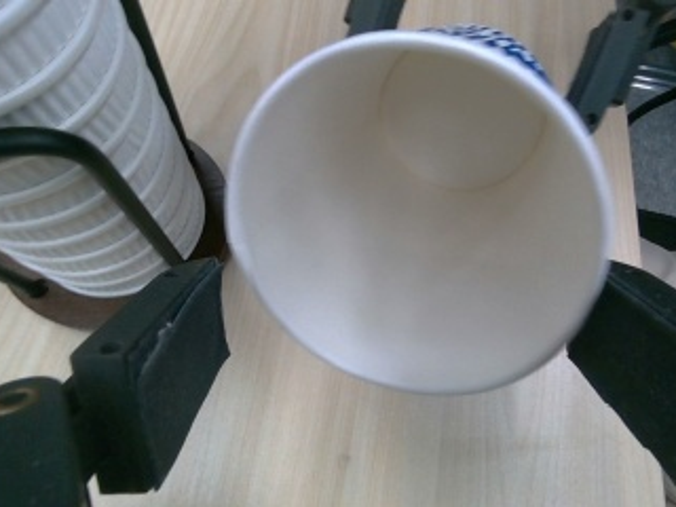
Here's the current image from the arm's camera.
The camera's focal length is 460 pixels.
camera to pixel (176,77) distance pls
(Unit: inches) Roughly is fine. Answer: About 11in
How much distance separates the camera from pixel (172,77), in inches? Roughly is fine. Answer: About 11in
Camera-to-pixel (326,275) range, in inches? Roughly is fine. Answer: About 4in
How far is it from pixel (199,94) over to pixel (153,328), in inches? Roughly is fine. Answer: About 9in
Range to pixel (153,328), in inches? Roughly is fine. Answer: About 3in
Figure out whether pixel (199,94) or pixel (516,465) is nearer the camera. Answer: Pixel (516,465)
